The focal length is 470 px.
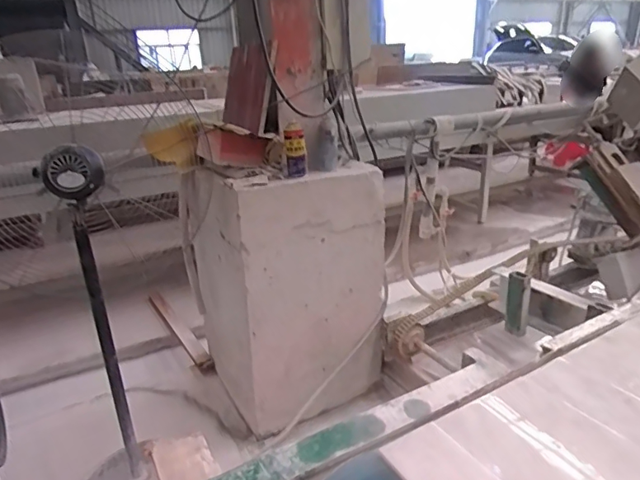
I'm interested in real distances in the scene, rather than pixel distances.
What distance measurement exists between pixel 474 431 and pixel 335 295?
0.967 metres

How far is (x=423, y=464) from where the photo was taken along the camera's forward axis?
63.8 centimetres

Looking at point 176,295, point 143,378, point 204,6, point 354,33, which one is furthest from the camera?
point 176,295

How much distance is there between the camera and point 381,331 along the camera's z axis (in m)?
1.840

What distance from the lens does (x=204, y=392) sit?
1.984 m

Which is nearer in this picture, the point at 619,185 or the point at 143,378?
the point at 619,185

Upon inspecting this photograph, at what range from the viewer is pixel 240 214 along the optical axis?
144.1 centimetres

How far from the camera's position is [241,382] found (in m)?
1.850

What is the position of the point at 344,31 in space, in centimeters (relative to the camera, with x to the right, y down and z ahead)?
(8.0, -68.7, 156.5)

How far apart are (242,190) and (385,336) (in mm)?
818

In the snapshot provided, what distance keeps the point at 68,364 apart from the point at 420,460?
2.009m

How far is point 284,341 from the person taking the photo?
5.196ft

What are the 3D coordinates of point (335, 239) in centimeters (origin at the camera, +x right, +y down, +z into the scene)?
(5.1, -0.1, 160.0)

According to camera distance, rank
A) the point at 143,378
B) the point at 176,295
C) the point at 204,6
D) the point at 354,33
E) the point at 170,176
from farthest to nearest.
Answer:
the point at 176,295 → the point at 170,176 → the point at 143,378 → the point at 204,6 → the point at 354,33

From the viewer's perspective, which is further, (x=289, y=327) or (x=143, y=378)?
(x=143, y=378)

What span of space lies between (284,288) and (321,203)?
300 millimetres

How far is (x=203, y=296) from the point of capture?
1859 mm

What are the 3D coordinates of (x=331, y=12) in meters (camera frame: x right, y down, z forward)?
(0.036, -0.734, 1.533)

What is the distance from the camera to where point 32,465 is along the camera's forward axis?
186.7 cm

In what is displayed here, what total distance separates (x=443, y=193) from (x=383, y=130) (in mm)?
722

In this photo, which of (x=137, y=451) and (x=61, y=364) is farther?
(x=61, y=364)

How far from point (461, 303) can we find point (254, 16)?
1.498 m

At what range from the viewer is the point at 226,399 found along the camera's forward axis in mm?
1909
